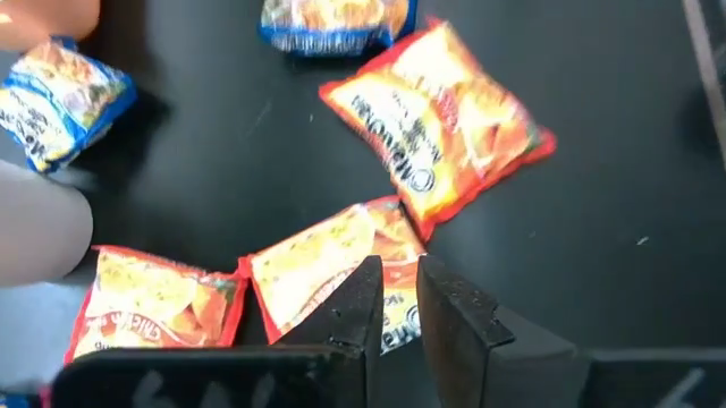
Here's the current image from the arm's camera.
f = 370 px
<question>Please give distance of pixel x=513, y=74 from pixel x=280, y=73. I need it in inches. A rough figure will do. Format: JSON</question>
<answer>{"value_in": 8}</answer>
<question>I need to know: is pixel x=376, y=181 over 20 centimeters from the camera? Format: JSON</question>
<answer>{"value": true}</answer>
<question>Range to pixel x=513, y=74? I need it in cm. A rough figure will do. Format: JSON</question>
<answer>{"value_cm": 30}</answer>
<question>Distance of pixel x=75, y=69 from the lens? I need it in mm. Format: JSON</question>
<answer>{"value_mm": 324}</answer>
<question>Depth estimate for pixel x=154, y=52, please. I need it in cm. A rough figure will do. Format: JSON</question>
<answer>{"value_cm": 36}</answer>
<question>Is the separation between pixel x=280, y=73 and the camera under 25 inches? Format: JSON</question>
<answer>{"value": true}</answer>
